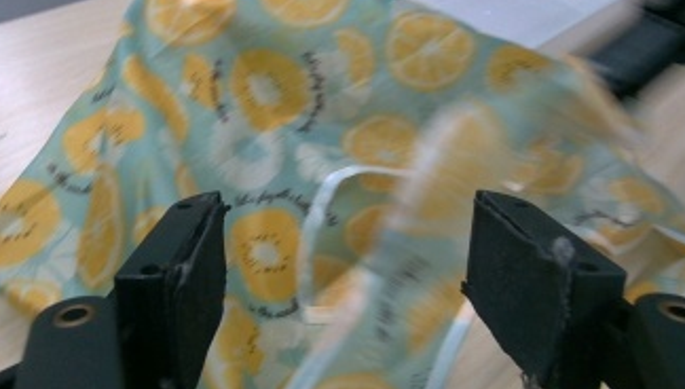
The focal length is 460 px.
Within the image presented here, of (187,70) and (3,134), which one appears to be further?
(3,134)

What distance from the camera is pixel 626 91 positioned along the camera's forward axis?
0.610ft

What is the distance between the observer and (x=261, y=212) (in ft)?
0.700

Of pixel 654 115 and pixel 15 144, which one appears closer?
pixel 15 144

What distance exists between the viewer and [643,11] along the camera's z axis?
196mm

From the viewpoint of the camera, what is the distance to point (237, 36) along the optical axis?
0.233 metres

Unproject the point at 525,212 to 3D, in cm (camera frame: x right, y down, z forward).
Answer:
(3.5, 0.3, 9.1)

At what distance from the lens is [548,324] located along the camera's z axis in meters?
0.076

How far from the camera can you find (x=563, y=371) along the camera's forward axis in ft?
0.245

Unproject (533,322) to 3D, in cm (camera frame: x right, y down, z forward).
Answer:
(3.2, 2.2, 8.0)

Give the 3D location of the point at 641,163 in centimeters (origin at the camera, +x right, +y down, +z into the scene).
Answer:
(21.4, -2.2, 34.2)

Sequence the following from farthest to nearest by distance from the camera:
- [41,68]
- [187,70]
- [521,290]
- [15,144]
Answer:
[41,68]
[15,144]
[187,70]
[521,290]

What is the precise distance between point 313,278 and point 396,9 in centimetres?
14.2

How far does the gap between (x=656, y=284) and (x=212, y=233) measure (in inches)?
9.02

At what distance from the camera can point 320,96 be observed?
23.2 centimetres

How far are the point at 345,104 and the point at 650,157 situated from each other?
251 millimetres

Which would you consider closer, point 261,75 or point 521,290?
point 521,290

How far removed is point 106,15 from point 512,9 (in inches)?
16.98

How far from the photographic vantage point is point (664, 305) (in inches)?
2.61

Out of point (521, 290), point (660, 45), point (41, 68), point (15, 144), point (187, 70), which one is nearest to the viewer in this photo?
point (521, 290)

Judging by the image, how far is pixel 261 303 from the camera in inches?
7.99

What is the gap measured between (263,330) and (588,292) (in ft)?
0.505

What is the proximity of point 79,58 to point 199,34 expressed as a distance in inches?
9.62
